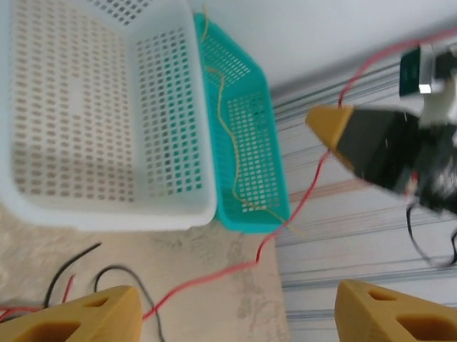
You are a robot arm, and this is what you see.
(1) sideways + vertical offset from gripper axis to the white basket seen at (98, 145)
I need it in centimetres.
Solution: Move 17.0 cm to the left and 7.4 cm down.
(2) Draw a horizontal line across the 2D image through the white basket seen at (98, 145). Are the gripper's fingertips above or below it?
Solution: The gripper's fingertips appear below the white basket seen at (98, 145) in the 2D image.
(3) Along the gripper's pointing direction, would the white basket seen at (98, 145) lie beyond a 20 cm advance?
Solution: Yes.
